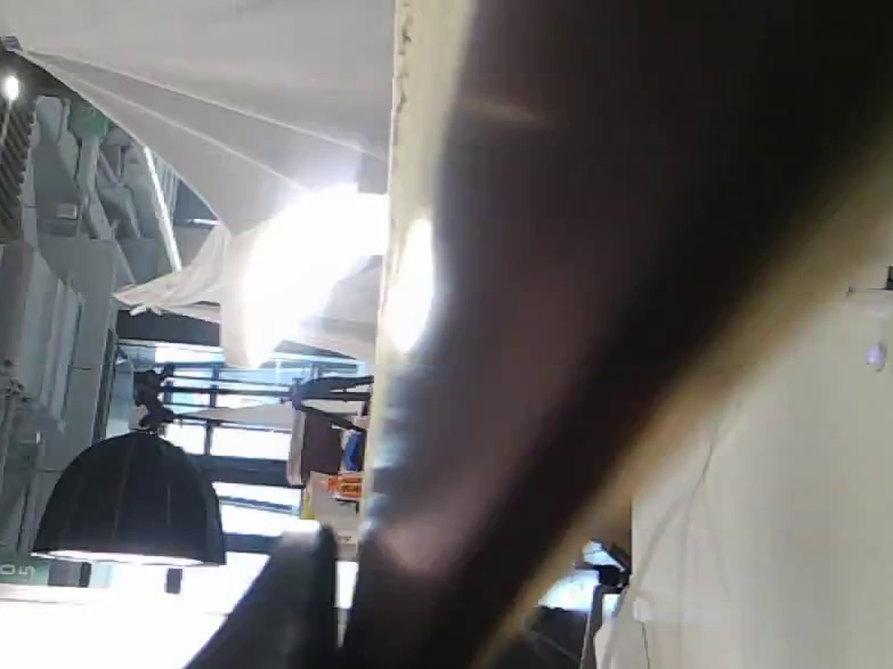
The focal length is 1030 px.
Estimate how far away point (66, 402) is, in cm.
614.0
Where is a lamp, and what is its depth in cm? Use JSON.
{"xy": [130, 514], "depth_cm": 384.5}
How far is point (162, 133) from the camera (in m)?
2.247
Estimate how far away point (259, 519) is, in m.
5.045
